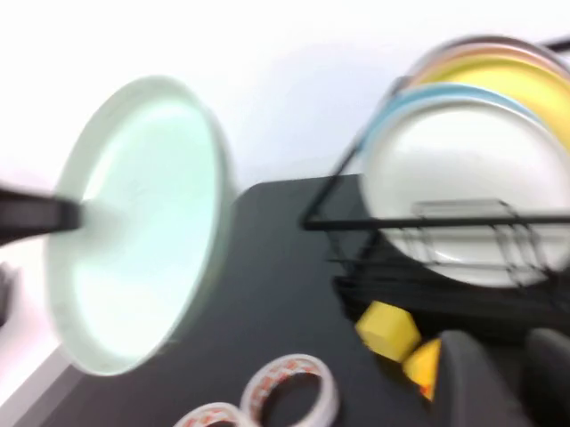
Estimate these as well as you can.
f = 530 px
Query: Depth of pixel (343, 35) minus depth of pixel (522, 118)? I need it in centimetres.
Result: ~30.1 centimetres.
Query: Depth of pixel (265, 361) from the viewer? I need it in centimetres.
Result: ~56.1 centimetres.
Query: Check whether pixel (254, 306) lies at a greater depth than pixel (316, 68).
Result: Nope.
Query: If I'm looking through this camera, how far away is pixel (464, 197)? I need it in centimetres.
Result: ~46.9 centimetres.
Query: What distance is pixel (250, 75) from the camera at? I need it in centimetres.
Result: ~82.1 centimetres.
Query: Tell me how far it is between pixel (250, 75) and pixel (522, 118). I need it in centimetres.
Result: ~48.6 centimetres.
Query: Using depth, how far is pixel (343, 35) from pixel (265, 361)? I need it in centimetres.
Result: ~43.8 centimetres.
